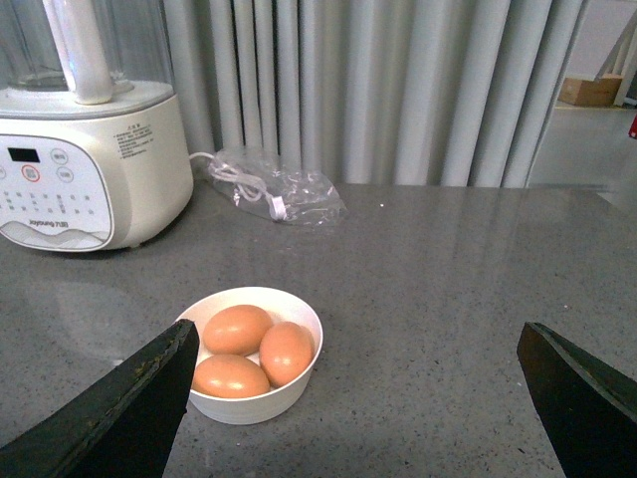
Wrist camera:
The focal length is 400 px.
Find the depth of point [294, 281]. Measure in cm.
44.6 centimetres

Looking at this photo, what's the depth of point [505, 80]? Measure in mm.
604 millimetres

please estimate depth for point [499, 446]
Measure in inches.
10.9 inches

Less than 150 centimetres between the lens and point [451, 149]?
yes

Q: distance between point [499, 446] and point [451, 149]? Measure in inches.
20.3 inches

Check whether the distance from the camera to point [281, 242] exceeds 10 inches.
yes

